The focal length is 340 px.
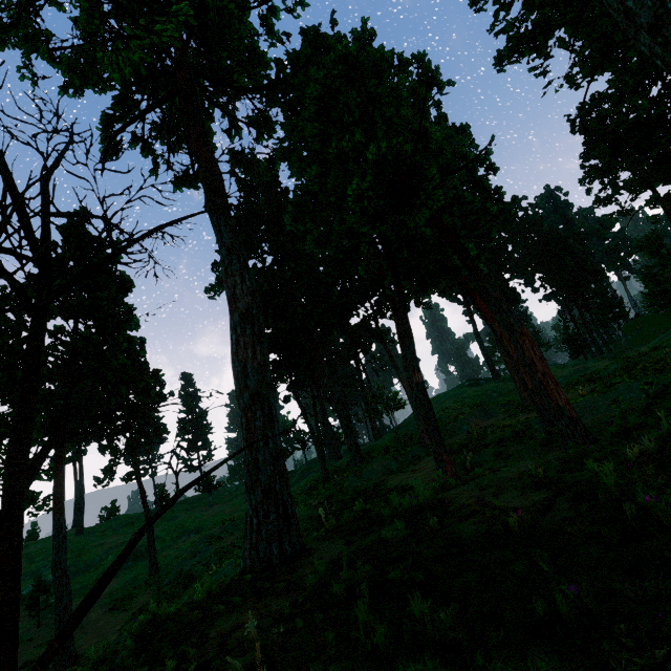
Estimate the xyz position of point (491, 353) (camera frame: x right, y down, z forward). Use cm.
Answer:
(3701, 436, 7975)

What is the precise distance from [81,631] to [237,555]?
1943cm

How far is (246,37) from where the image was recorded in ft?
72.3

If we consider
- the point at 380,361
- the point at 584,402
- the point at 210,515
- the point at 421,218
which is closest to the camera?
the point at 421,218

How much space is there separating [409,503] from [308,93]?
14377 mm

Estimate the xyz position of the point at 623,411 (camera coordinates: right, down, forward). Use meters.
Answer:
(9.56, 2.53, 11.15)

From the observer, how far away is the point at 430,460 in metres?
19.2

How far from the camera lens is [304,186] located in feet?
50.7

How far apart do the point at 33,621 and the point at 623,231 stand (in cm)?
11004

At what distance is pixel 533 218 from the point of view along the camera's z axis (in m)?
68.8

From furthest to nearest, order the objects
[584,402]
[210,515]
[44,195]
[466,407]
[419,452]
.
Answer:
[210,515] > [466,407] > [419,452] > [584,402] > [44,195]

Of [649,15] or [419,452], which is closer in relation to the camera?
[649,15]

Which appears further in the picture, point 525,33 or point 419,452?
point 419,452

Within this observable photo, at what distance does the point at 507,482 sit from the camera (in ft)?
21.2

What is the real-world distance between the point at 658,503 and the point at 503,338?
14227 mm

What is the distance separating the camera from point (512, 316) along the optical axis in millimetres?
11094

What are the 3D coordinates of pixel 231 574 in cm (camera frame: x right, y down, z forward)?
(-422, 965, 1357)

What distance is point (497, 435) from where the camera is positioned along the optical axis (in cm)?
1888

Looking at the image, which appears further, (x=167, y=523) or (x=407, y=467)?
(x=167, y=523)

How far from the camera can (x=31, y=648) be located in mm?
22531

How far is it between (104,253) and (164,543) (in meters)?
32.6

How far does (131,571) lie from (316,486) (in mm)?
21445

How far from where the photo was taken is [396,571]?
429 centimetres
